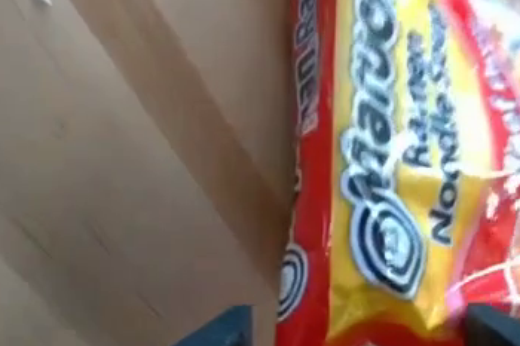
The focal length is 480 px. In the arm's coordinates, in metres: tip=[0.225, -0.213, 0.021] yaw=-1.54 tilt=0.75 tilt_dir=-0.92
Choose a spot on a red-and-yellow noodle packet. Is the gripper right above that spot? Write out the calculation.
Red-and-yellow noodle packet: at (434, 210)
Where the gripper would land: (370, 323)
Offset right in the picture: about 0.013 m
Offset up in the picture: about 0.026 m
Picture right, in the arm's axes = (cos(yaw), sin(yaw)) = (cos(-1.54), sin(-1.54)) = (0.031, -1.000)
Picture up, in the arm's axes = (-sin(yaw), cos(yaw)) = (1.000, 0.031)
Move = offset right * picture right + offset up * picture up = 0.013 * (0.031, -1.000) + 0.026 * (1.000, 0.031) = (0.026, -0.012) m
Target = tip + move = (0.225, -0.213) + (0.026, -0.012) = (0.251, -0.225) m
Distance to move = sqrt(0.026^2 + (-0.012)^2) = 0.029 m
Lined up (within 0.02 m)? 0.029 >= 0.02, so no
